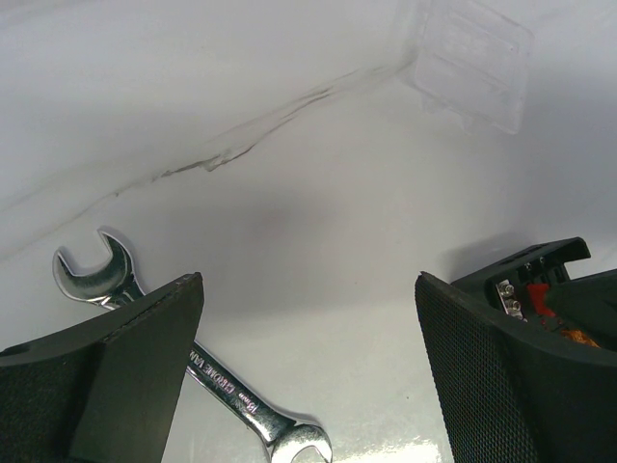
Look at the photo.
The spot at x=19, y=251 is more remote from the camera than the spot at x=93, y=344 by 100 millimetres.
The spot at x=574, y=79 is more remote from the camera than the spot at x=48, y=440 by 238 millimetres.
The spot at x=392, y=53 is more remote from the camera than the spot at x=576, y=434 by 198 millimetres.
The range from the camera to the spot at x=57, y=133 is 192 millimetres.
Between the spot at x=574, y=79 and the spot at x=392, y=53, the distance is 166 millimetres.
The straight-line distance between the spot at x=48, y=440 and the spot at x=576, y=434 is 92 millimetres.
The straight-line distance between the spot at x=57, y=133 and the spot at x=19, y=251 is 62 millimetres.
